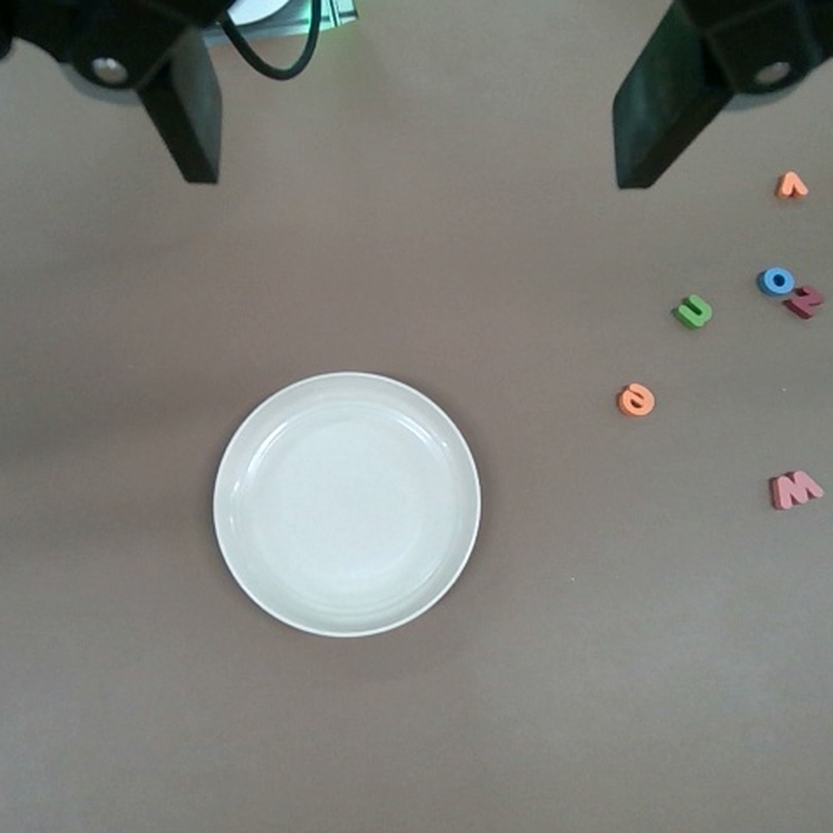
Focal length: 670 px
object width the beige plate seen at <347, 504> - 19.9 centimeters
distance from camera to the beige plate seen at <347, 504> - 51.7 centimeters
